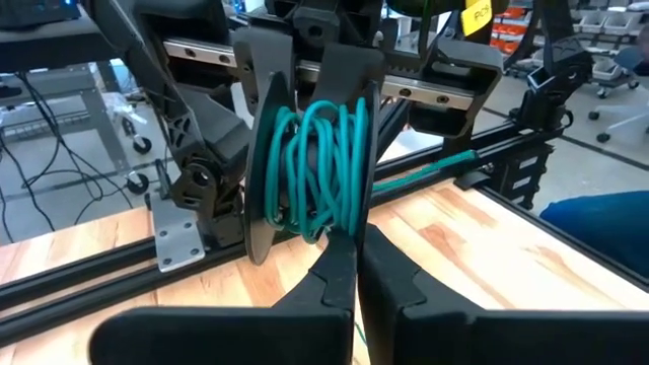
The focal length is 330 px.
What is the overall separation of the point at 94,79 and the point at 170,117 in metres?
1.609

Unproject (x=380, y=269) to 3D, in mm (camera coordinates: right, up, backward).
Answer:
(12, -19, -74)

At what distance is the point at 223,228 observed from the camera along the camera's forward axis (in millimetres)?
380

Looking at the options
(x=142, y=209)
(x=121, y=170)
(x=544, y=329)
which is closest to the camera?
(x=544, y=329)

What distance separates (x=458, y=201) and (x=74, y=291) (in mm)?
497

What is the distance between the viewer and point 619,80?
2.589 metres

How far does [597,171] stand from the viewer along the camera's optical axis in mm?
1832

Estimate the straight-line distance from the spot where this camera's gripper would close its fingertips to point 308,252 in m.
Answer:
0.306

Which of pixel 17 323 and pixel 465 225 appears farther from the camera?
pixel 465 225

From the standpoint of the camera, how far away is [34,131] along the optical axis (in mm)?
1613

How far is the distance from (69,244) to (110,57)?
1.107 feet

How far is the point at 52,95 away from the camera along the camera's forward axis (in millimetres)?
1450

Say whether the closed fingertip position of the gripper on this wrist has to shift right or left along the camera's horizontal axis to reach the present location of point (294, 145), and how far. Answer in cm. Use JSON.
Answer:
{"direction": "left", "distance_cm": 2.1}

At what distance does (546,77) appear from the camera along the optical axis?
575mm

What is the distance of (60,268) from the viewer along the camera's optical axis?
376 mm

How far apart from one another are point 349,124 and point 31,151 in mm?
3061

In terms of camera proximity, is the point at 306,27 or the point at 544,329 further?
the point at 306,27

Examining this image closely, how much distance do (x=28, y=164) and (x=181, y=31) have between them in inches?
108.93

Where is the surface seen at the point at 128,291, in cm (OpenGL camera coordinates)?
(-21.7, -11.5, -35.5)

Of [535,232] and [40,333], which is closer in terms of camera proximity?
[40,333]

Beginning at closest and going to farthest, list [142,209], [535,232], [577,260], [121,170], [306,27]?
[306,27], [577,260], [535,232], [142,209], [121,170]

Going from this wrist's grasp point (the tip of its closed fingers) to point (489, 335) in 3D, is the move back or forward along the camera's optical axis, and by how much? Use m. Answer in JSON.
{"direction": "back", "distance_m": 0.075}

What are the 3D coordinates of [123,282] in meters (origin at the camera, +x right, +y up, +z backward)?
(-0.225, -0.106, -0.358)

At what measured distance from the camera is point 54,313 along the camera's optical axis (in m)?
0.330

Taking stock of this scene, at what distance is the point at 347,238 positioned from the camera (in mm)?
94

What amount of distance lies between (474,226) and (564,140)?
2.234m

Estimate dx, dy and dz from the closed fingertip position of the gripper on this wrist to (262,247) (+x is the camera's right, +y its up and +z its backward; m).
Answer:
(-0.034, -0.003, -0.009)
